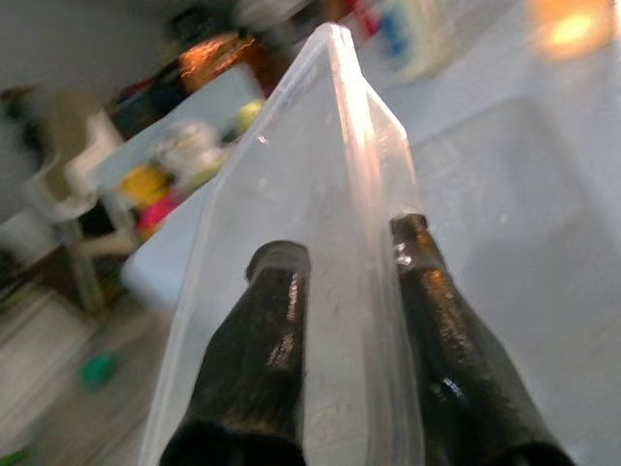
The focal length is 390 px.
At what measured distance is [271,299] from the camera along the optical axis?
0.223 feet

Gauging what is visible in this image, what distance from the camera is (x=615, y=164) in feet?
0.560

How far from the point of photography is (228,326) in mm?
68

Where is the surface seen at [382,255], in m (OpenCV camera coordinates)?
(0.015, 0.005, 0.082)

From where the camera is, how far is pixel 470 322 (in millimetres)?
63

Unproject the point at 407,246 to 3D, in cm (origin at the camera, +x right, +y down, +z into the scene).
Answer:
(1.9, 0.3, 7.9)

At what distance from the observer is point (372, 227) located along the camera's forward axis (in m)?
0.086

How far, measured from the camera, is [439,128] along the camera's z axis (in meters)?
0.285

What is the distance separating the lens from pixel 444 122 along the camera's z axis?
0.937ft

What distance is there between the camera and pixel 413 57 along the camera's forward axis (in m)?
0.309

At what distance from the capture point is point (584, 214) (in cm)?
16.5

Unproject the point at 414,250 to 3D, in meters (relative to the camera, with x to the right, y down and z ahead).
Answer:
(0.020, 0.004, 0.077)
